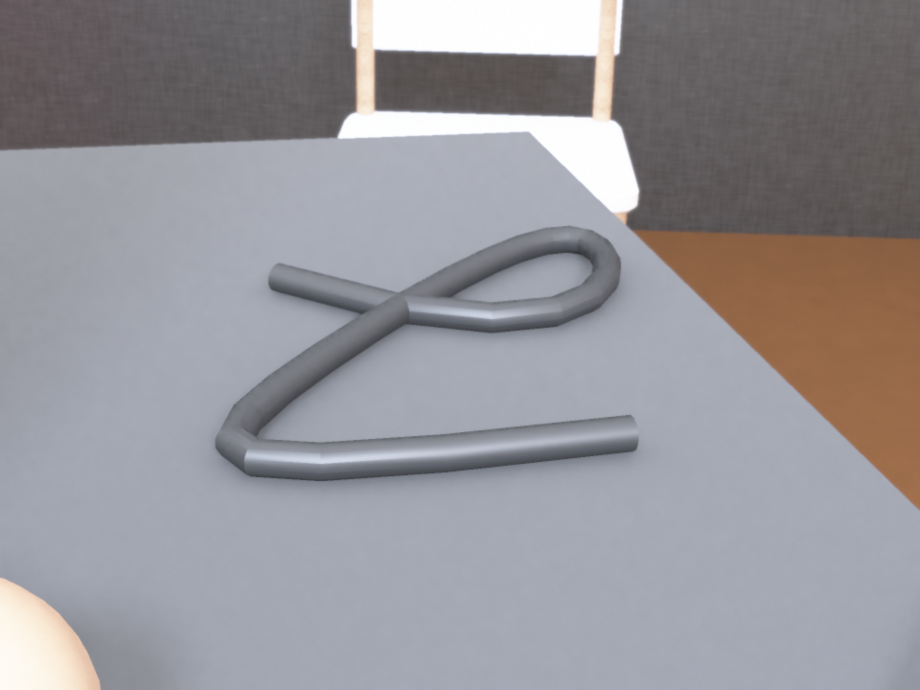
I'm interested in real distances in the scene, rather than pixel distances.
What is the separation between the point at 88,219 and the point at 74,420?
11.6 cm

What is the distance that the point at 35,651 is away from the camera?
14.3 cm

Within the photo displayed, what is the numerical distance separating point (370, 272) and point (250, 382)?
6.5 centimetres

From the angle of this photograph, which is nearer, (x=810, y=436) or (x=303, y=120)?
(x=810, y=436)

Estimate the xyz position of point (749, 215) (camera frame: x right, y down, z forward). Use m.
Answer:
(0.653, -0.292, 3.198)

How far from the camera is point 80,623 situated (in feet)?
0.65

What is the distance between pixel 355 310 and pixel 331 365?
33 millimetres

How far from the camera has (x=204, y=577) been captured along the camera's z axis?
0.688 ft

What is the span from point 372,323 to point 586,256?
0.07 m

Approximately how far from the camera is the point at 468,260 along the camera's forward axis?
319 mm

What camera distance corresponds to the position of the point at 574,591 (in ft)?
0.68

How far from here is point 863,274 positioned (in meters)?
2.99

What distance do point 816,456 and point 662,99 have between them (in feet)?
9.61

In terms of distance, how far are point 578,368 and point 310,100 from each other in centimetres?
291.8

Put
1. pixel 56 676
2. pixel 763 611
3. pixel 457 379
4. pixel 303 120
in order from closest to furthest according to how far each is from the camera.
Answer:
1. pixel 56 676
2. pixel 763 611
3. pixel 457 379
4. pixel 303 120

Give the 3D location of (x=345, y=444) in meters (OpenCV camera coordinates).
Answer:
(-0.019, 0.016, 0.236)

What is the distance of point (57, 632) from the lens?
148 mm

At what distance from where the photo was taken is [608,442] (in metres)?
0.24

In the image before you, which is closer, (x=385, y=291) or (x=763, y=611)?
(x=763, y=611)

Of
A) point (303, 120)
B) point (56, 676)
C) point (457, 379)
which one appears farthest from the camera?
point (303, 120)

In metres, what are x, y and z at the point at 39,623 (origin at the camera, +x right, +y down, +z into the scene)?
(-0.043, 0.029, 0.146)

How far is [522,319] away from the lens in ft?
0.97

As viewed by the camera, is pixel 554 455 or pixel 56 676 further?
pixel 554 455
